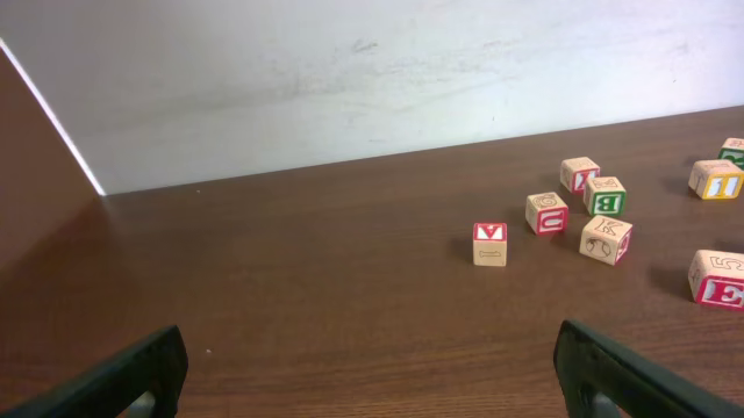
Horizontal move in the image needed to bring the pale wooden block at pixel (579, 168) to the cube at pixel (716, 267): right.
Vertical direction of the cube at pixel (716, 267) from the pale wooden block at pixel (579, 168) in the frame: down
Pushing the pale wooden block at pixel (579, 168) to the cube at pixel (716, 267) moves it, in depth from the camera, closer
